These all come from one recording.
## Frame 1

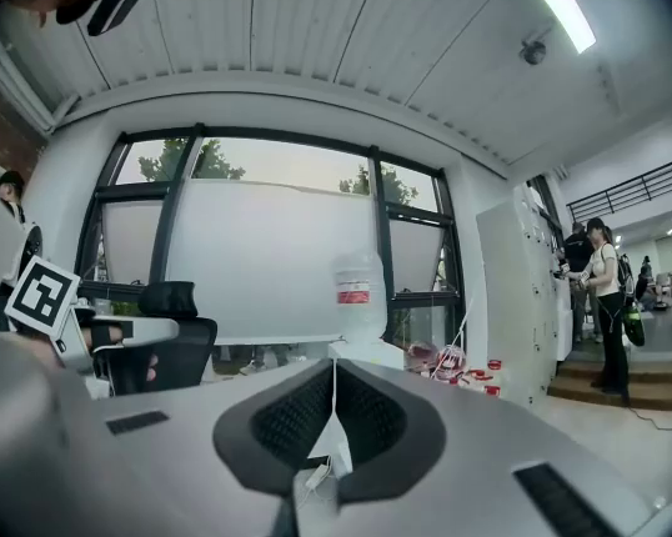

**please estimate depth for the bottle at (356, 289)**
It's roughly 0.85 metres from the lens.

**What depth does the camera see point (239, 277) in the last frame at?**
Estimated at 1.24 metres.

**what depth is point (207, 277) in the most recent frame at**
1.17 metres from the camera.

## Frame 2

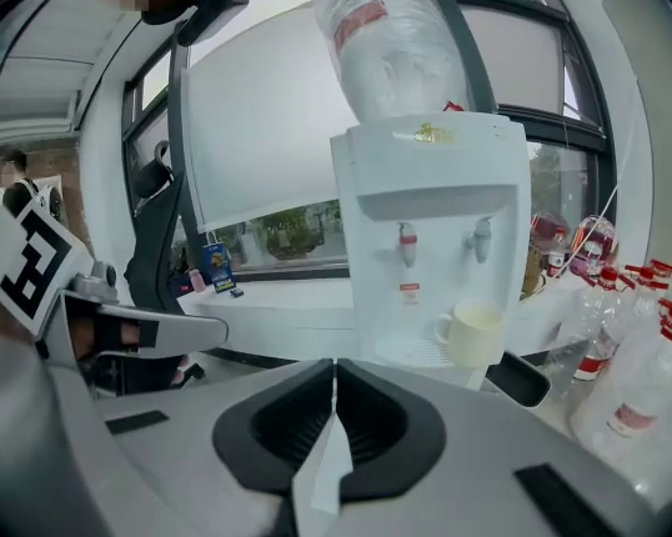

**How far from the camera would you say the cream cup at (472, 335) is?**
The cream cup at (472, 335) sits about 0.24 metres away.

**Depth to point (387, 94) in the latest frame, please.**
The depth is 0.25 metres.

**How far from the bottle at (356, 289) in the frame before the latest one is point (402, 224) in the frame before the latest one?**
I'd say 1.16 metres.

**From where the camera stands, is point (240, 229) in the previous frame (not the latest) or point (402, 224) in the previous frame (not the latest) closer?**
Point (240, 229) in the previous frame (not the latest), by the look of it.

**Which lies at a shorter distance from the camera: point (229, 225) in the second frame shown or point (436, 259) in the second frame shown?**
Pretty sure it's point (436, 259) in the second frame shown.

